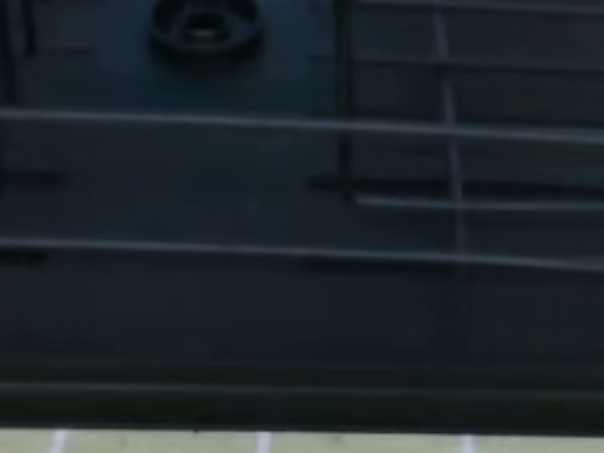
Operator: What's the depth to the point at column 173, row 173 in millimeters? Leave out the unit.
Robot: 363
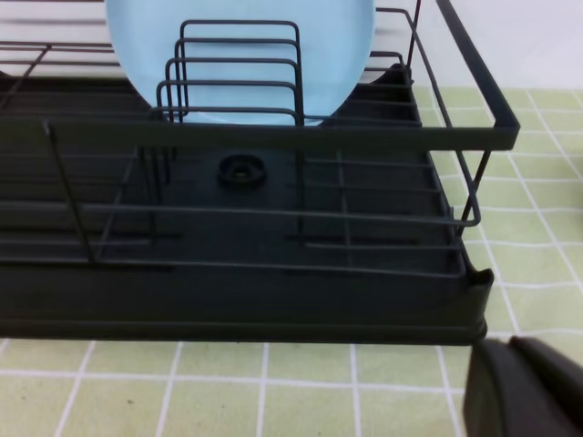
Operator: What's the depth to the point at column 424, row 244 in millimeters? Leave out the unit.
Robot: 363
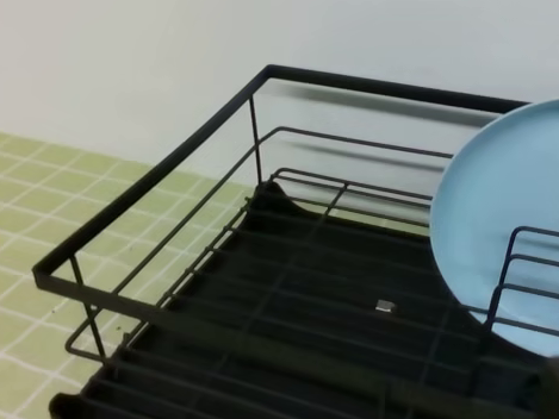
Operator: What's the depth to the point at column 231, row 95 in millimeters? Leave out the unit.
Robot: 610
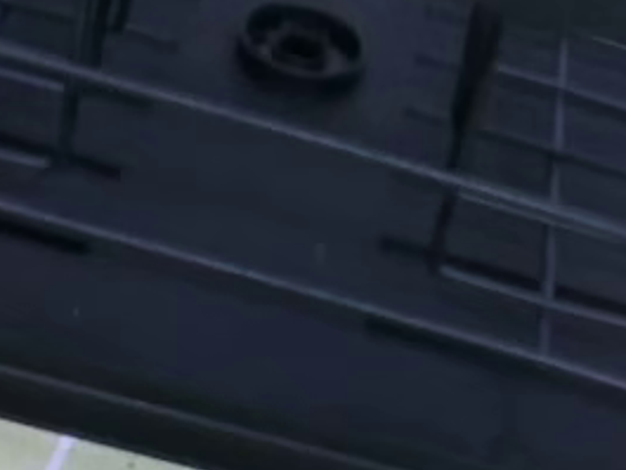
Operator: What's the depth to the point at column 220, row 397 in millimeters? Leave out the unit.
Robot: 308
